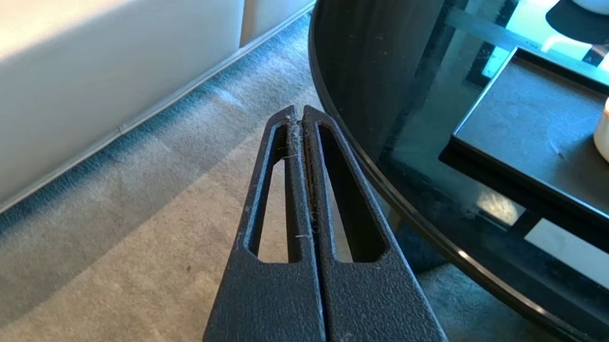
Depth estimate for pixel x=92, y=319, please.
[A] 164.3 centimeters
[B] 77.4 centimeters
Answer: [B] 77.4 centimeters
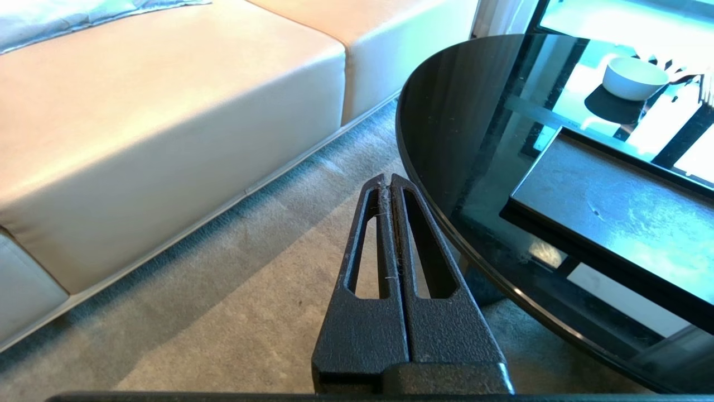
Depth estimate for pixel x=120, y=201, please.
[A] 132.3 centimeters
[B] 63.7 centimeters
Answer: [B] 63.7 centimeters
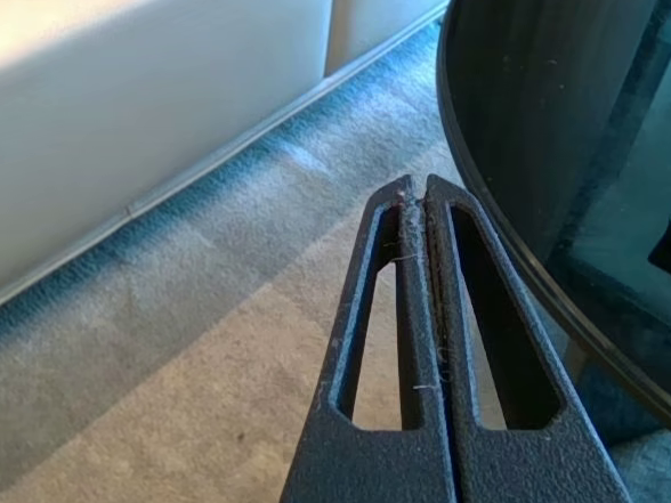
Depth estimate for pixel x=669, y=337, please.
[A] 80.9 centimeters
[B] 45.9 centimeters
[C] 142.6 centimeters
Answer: [B] 45.9 centimeters
